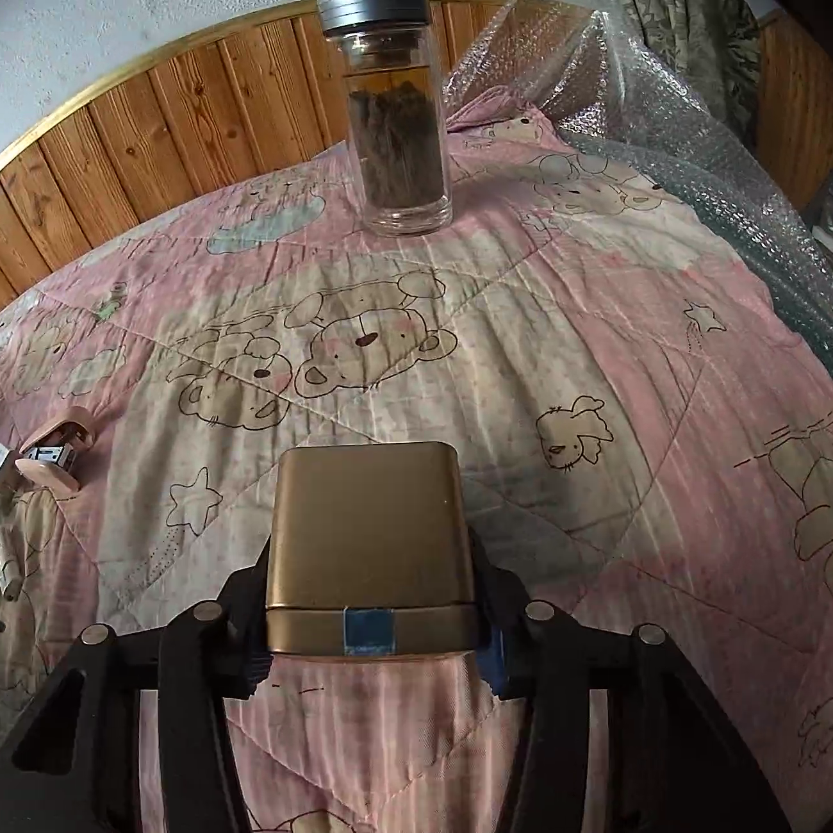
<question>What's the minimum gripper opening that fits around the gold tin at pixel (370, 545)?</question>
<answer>4.8 centimeters</answer>
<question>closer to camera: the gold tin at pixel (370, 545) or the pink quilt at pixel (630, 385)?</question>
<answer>the gold tin</answer>
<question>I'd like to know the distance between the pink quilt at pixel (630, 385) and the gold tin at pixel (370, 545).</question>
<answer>13.7 centimeters</answer>
